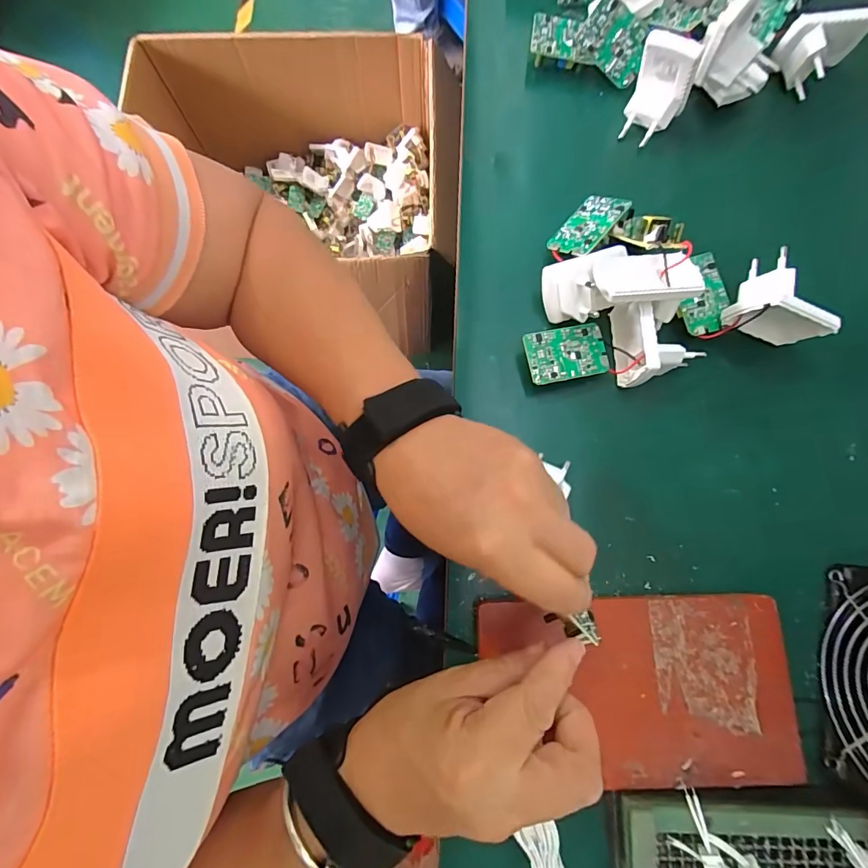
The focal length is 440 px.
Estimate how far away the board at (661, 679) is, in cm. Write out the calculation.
Edge pixels: (477, 655), (785, 646)
Actual span ≈ 17.9 cm
Span in pixels = √((785 - 477)² + (655 - 646)²) = 308 px
Distance from the camera = focal length · actual span / span in pixels = 440 · 17.9 / 308 = 25.6 cm
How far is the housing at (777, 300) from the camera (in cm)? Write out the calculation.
Edge pixels: (753, 259), (812, 338)
Actual span ≈ 6.5 cm
Span in pixels = √((812 - 753)² + (338 - 259)²) = 99 px
Distance from the camera = focal length · actual span / span in pixels = 440 · 6.5 / 99 = 28.9 cm
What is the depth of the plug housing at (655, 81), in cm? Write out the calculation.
Edge pixels: (678, 34), (642, 147)
Actual span ≈ 8.5 cm
Span in pixels = √((678 - 642)² + (147 - 34)²) = 119 px
Distance from the camera = focal length · actual span / span in pixels = 440 · 8.5 / 119 = 31.4 cm
